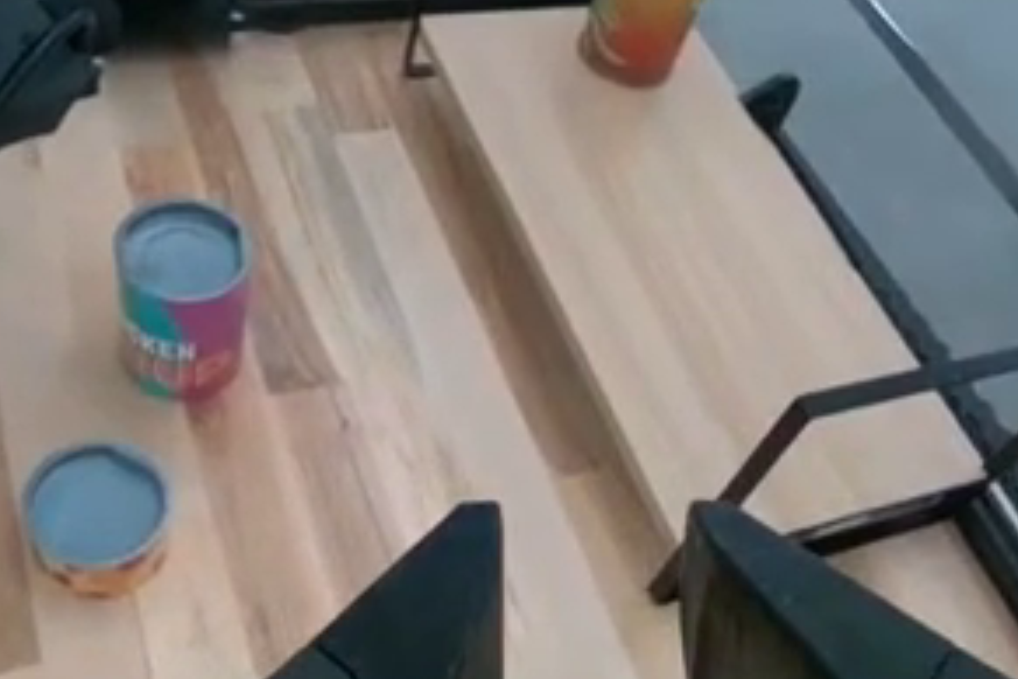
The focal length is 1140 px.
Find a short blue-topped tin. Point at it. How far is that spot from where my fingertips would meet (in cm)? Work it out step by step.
Where the fingertips would meet: at (608, 548), depth: about 10.9 cm
Short blue-topped tin: at (99, 519), depth: about 51.5 cm
Ahead = object depth - fingertip depth = 51.5 - 10.9 = 40.6 cm
Right of the fingertips: about -19.2 cm
Down from the fingertips: about 5.7 cm
Distance = sqrt(ahead^2 + right^2 + down^2) = sqrt(40.6^2 + (-19.2)^2 + 5.7^2) = 45.3 cm
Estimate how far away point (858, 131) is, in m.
2.33
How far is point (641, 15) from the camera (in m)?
0.71
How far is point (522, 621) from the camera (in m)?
0.56
